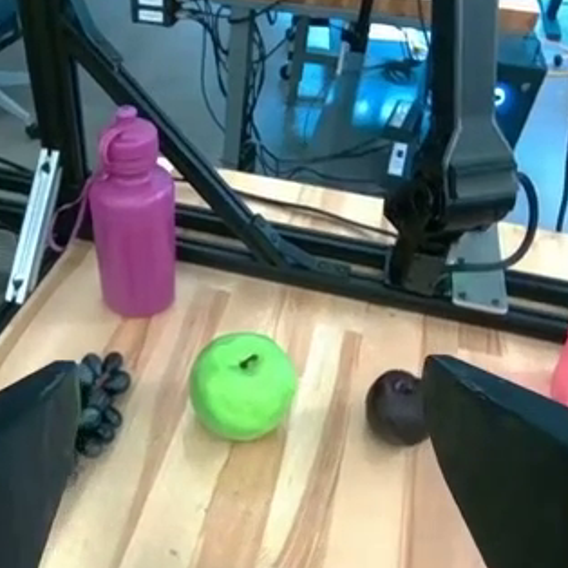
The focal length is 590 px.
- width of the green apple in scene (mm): 78
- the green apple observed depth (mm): 424
